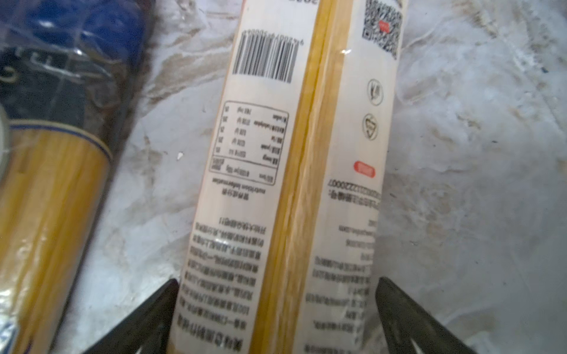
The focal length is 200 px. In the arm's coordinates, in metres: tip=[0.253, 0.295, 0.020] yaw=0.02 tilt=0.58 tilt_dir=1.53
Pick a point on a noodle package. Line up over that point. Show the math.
Noodle package: pixel (276, 147)
Spot straight below the gripper: (276, 289)
Gap right in the picture ≈ 0.000 m
Gap up in the picture ≈ 0.060 m
Picture right, in the arm's axes = (cos(yaw), sin(yaw)) = (cos(0.02), sin(0.02)) = (1.000, 0.020)
Picture up, in the arm's axes = (-sin(yaw), cos(yaw)) = (-0.020, 1.000)
Move = gap right × picture right + gap up × picture up = 0.000 × (1.000, 0.020) + 0.060 × (-0.020, 1.000) = (-0.001, 0.060) m
New position = tip + move = (0.253, 0.295) + (-0.001, 0.060) = (0.252, 0.355) m
Length of the move = √((-0.001)² + 0.060²) = 0.060 m
Lined up before the move (within 0.02 m)? 0.060 ≥ 0.02, so no
